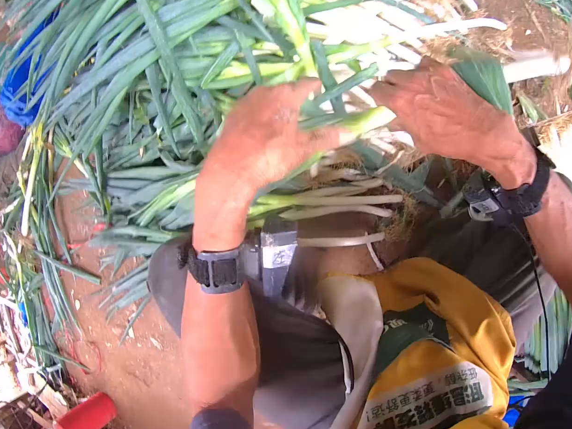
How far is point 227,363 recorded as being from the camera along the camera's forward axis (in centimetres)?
22.8

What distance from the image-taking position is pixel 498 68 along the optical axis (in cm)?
21.4

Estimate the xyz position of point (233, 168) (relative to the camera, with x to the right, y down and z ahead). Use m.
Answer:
(-0.037, -0.032, 0.196)

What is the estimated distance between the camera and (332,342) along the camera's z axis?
1.129 feet

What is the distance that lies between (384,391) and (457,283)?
0.197 metres

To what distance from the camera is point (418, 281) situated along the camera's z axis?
0.439m

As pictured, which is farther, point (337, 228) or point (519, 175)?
point (337, 228)

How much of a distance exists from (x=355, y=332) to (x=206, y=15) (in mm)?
567

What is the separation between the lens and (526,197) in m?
0.194

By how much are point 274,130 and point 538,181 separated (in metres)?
0.242

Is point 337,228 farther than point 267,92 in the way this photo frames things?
Yes

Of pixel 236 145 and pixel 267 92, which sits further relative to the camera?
pixel 267 92

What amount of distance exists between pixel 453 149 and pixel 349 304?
0.855ft

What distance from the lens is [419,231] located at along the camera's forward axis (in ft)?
2.138

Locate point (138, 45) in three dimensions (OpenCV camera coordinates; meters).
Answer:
(-0.278, -0.313, 0.414)

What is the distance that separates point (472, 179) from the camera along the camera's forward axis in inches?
10.05

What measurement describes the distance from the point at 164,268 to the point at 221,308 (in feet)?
0.285

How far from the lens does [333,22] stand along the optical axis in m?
0.511

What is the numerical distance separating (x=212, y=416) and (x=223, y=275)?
144 mm

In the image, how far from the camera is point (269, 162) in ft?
0.667

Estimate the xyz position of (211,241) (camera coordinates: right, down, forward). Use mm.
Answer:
(-55, 20, 207)
